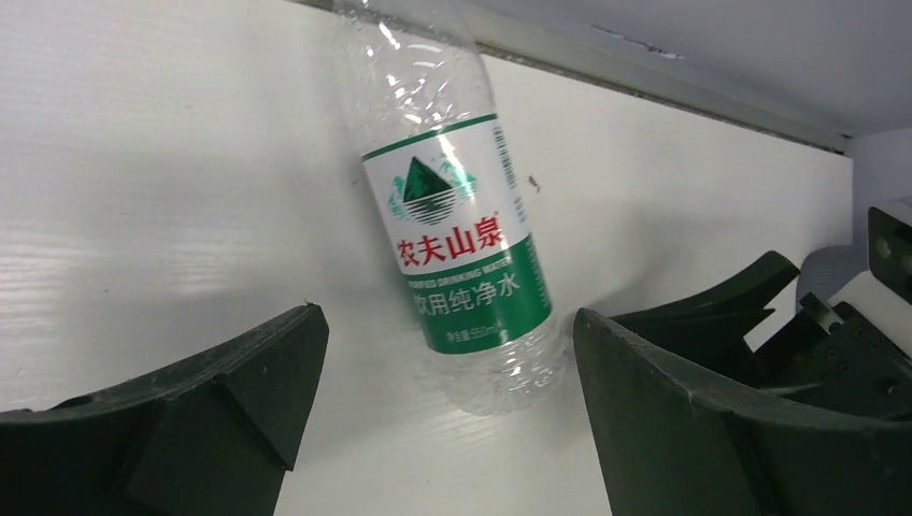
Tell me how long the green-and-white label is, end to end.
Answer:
The longest measurement of the green-and-white label is around 90 mm.
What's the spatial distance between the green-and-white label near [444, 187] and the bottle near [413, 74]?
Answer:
A straight line from the green-and-white label near [444, 187] to the bottle near [413, 74] would be 46 mm long.
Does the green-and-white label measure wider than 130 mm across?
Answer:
no
